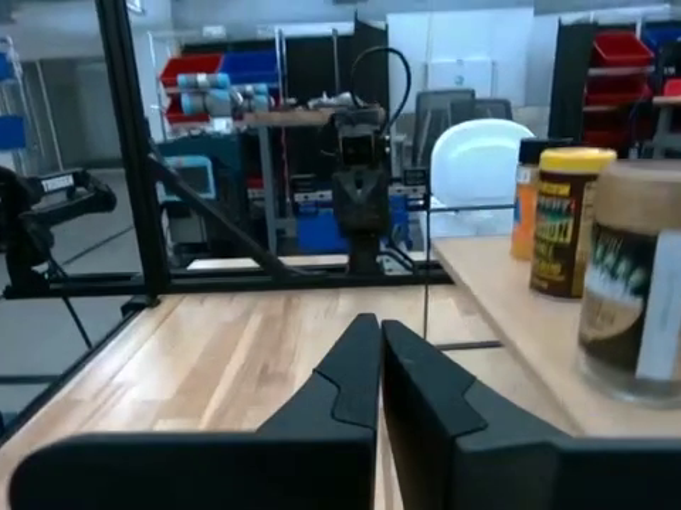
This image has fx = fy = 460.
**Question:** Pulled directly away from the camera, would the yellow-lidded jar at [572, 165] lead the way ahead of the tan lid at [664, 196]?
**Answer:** Yes

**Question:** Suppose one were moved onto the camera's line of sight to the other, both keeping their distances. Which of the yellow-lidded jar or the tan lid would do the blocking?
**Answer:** The tan lid

